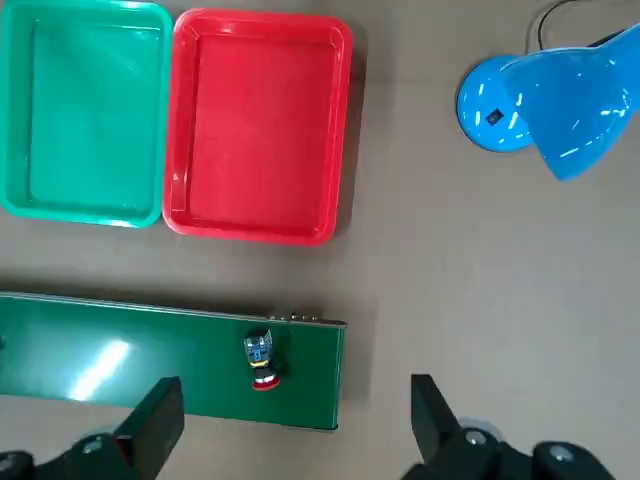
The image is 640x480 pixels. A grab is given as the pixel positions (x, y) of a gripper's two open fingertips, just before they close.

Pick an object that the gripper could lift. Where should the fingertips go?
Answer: [[246, 360], [281, 355]]

